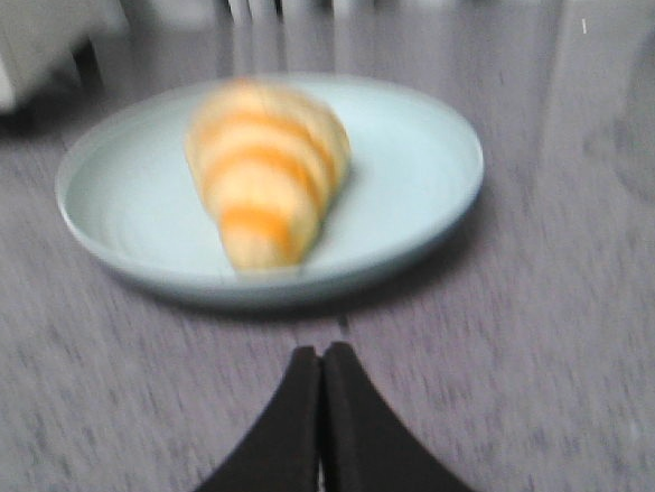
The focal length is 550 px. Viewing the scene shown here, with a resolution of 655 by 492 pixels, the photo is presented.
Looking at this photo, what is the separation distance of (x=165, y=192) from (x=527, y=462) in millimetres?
219

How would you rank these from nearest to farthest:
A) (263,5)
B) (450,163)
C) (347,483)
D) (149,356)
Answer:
(347,483) → (149,356) → (450,163) → (263,5)

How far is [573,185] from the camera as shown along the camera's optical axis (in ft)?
0.948

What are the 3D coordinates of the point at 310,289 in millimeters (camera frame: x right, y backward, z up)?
(-6, -199, -16)

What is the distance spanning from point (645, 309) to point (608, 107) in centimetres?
21.1

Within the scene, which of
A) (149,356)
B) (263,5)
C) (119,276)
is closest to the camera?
(149,356)

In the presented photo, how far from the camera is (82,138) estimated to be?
367 mm

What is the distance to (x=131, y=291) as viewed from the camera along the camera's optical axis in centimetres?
23.3

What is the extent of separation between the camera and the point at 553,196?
11.03 inches

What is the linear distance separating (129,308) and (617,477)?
7.09 inches

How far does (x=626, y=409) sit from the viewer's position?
17.3 centimetres

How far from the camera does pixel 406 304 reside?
219 mm

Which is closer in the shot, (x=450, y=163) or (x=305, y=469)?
(x=305, y=469)

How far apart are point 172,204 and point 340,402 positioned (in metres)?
0.218

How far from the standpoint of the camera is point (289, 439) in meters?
0.078

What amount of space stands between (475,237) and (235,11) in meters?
0.480

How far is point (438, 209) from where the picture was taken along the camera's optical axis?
26.5cm

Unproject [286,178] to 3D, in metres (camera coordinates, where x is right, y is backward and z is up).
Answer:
(-0.018, -0.236, 0.029)

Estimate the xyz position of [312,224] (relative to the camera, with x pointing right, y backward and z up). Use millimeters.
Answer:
(-6, -240, 9)

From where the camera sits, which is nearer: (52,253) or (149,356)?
(149,356)

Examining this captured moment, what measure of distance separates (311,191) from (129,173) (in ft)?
0.390

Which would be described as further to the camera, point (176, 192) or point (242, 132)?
point (176, 192)

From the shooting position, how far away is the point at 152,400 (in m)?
0.185
